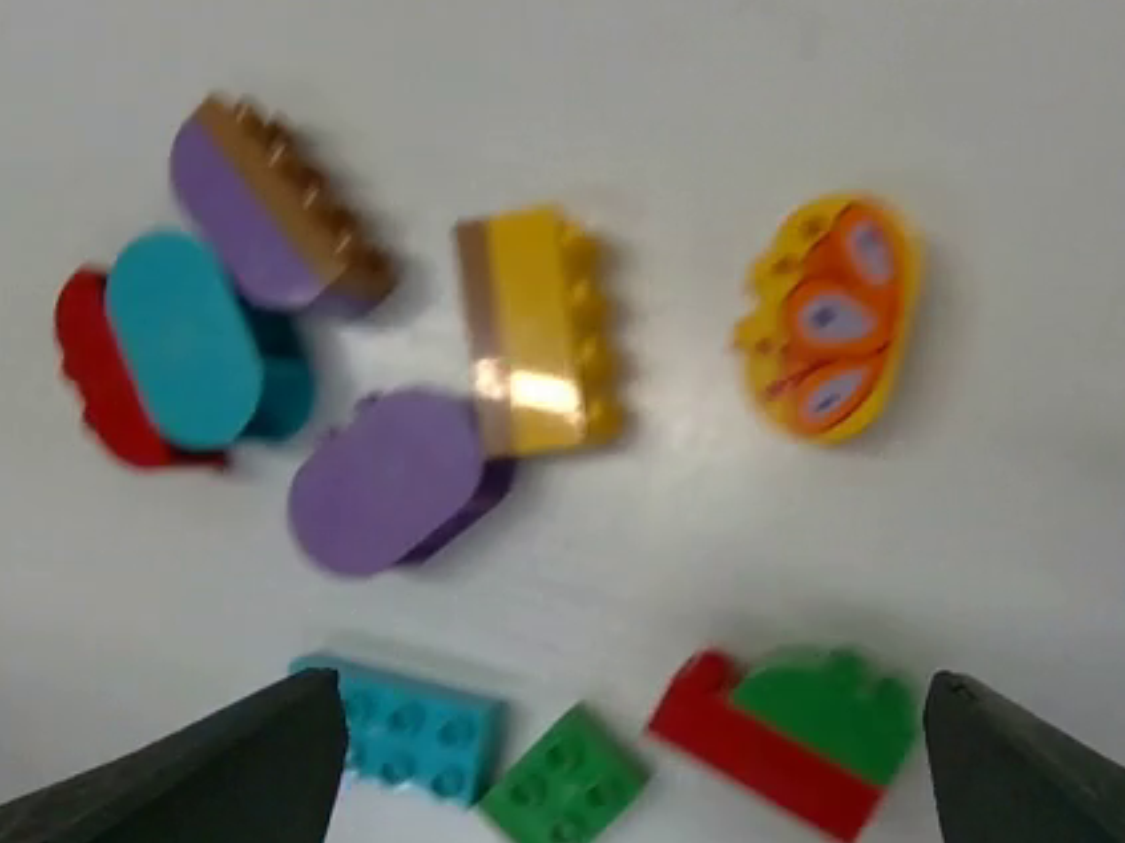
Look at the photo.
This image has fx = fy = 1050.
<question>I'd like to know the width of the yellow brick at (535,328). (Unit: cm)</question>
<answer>To grasp the yellow brick at (535,328), the gripper must open about 3.0 centimeters.</answer>
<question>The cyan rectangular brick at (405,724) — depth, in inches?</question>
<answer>The estimated depth of the cyan rectangular brick at (405,724) from the camera is 12.0 inches.</answer>
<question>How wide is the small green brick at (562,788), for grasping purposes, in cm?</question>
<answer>A gripper closing on the small green brick at (562,788) needs an opening of about 4.4 centimeters.</answer>
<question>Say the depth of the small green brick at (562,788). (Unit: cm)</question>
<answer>Seen from the camera, the small green brick at (562,788) lies at a depth of 29.9 centimeters.</answer>
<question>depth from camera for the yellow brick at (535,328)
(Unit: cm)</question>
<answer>In camera coordinates, the yellow brick at (535,328) has a depth of 27.6 centimeters.</answer>
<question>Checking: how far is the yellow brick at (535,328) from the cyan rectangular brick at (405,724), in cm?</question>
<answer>As the crow flies, the yellow brick at (535,328) to the cyan rectangular brick at (405,724) is 12.1 centimeters.</answer>
